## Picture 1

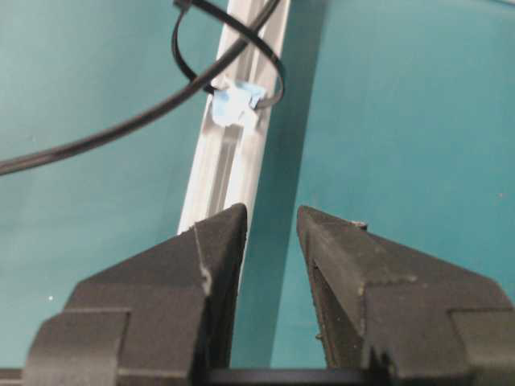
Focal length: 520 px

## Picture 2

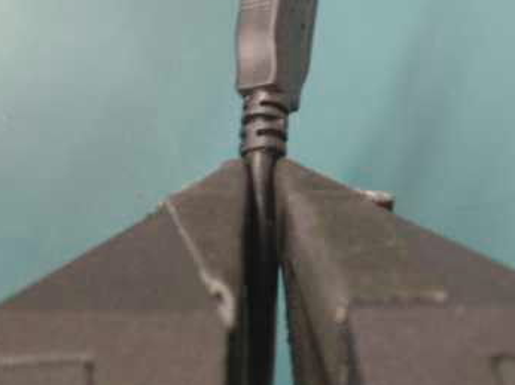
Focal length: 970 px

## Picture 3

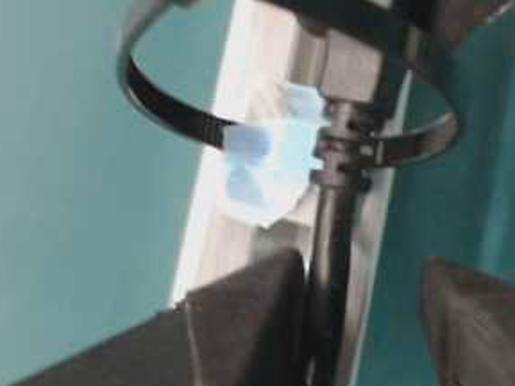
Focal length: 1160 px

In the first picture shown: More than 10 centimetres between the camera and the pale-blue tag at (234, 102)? Yes.
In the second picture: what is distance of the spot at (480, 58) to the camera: 23.9 centimetres.
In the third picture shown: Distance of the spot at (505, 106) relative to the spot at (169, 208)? 6.3 centimetres.
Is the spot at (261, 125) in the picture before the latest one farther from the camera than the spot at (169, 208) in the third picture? No.
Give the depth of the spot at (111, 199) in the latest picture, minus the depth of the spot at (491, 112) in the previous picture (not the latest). -3.4 centimetres.
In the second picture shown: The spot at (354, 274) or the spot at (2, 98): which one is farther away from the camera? The spot at (2, 98).
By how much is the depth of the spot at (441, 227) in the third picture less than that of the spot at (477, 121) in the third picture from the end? 7.6 centimetres.
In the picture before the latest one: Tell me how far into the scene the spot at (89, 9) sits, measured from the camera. 23.0 centimetres.
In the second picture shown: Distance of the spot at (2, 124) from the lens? 21.5 centimetres.
